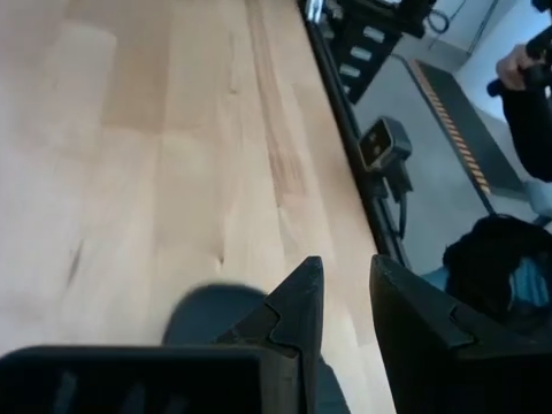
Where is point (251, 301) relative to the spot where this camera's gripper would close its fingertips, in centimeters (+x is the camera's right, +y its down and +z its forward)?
(-3.3, 3.8, 12.1)

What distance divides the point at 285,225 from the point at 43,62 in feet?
0.75

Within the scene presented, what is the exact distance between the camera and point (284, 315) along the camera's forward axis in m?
0.07

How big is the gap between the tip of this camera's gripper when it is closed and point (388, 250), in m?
0.22

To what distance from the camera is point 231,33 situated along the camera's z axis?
453 millimetres

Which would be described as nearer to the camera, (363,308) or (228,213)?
(363,308)

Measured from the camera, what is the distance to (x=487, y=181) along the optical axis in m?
1.87

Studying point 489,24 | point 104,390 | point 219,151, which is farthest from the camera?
point 489,24

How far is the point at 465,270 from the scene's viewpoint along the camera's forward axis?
0.66 meters

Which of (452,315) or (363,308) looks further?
(363,308)

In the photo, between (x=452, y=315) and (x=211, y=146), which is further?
(x=211, y=146)

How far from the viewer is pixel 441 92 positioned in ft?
7.83

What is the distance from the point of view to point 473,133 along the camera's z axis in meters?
2.17

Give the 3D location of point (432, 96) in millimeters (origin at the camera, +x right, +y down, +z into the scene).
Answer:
(997, -705, 2295)

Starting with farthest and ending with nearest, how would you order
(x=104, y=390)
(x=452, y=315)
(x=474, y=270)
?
(x=474, y=270) > (x=452, y=315) > (x=104, y=390)

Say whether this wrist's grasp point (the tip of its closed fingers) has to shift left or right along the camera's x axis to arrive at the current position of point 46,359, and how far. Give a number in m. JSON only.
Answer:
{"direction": "left", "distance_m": 0.040}

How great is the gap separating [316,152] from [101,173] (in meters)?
0.20

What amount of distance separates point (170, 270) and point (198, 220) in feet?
0.15

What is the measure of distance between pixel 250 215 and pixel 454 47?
3.07 metres

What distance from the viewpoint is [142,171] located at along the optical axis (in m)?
0.28

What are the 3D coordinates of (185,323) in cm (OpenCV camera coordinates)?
(-5.0, 6.5, 21.2)

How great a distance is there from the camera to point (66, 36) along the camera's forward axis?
332mm

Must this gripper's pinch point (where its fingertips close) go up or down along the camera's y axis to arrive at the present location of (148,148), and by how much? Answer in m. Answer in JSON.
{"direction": "up", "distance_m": 0.065}

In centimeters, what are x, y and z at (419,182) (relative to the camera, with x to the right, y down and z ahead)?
(64.0, -11.0, 162.0)

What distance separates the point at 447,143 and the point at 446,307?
2.15m

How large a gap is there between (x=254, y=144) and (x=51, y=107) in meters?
0.16

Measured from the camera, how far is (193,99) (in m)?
0.35
